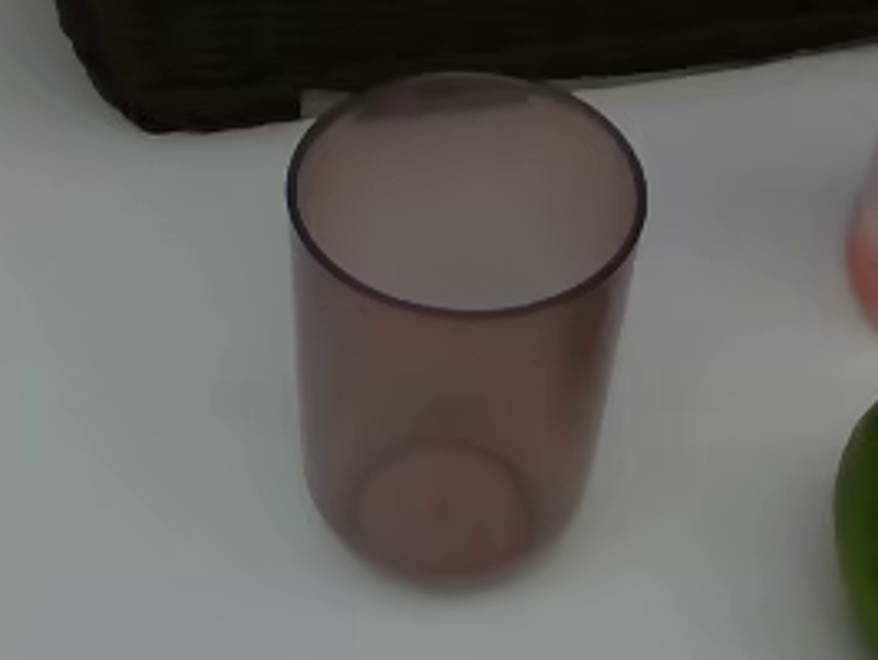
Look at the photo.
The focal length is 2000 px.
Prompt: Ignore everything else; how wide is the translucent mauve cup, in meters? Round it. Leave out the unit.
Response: 0.07

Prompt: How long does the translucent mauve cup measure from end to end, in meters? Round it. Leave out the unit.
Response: 0.11

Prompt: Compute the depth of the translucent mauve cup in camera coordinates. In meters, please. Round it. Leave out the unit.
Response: 0.44

